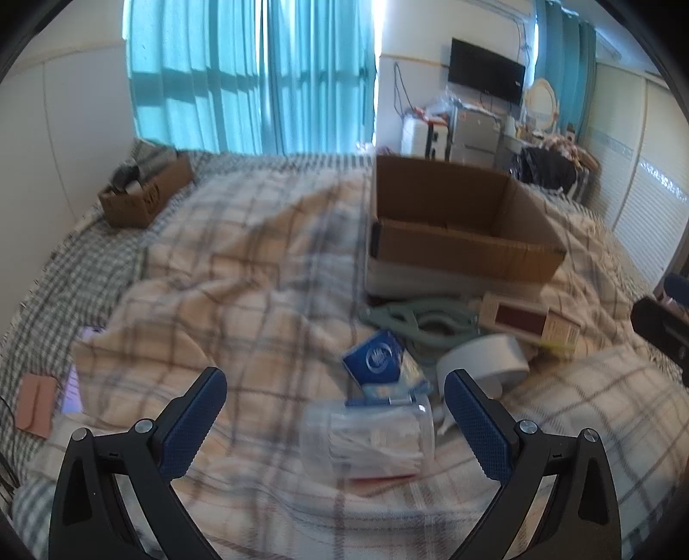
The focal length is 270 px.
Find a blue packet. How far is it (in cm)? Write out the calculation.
Location: (379, 364)
Edge pixels: (361, 389), (411, 356)
Size in pixels = sqrt((411 - 361)^2 + (389 - 356)^2) = 60 px
Actual size: about 5.2 cm
Depth = focal length * actual size / size in pixels = 270 * 5.2 / 60 = 23.4 cm
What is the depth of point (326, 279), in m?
0.295
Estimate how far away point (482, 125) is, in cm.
143.3
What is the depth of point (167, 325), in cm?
22.5
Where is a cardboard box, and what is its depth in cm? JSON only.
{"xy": [424, 210], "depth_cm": 37.7}
